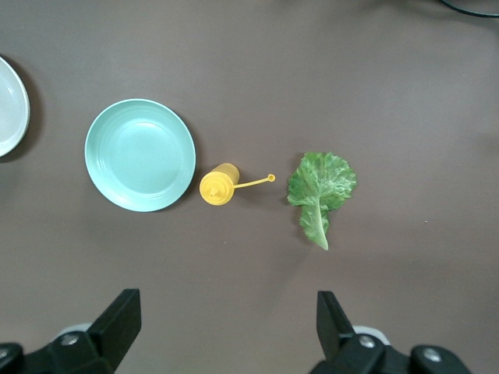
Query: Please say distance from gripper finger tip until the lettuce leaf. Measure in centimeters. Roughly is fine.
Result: 41 centimeters
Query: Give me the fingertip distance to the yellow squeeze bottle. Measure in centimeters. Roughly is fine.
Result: 26 centimeters
